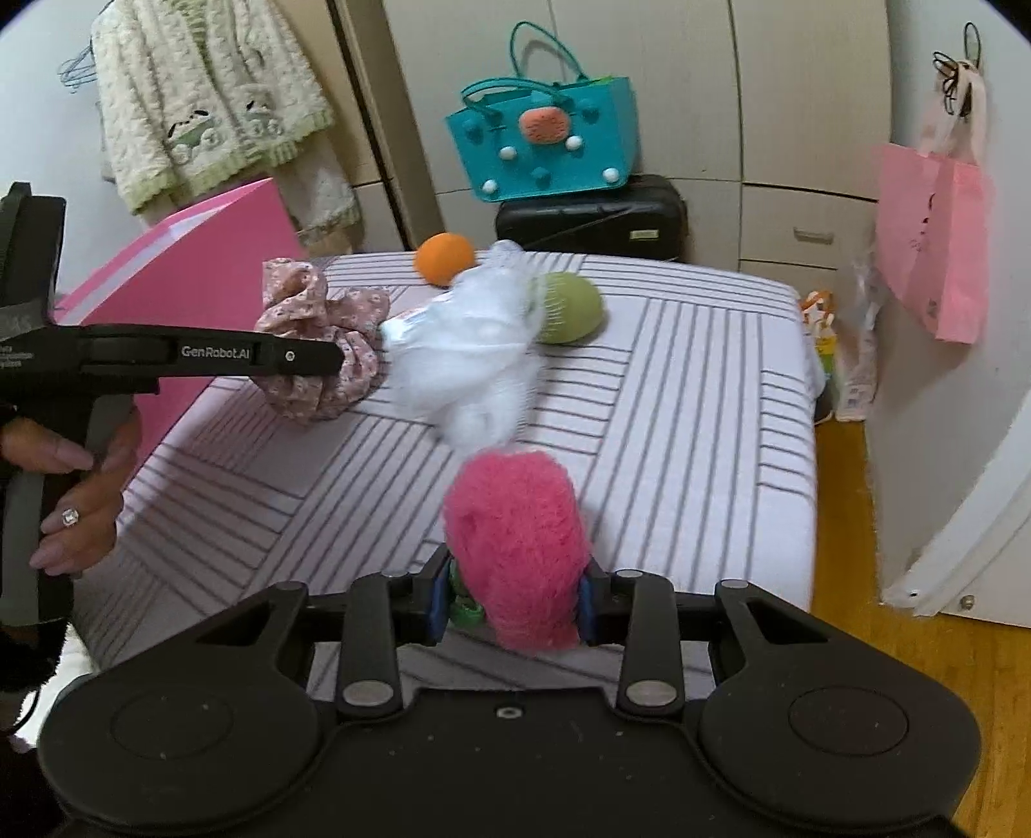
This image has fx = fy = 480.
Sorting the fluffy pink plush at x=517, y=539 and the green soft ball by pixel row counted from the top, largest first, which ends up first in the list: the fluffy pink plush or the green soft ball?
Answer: the fluffy pink plush
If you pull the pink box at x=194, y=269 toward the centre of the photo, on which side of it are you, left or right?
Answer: right
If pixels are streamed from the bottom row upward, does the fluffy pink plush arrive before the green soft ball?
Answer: yes
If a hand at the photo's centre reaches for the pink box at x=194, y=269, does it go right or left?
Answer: left
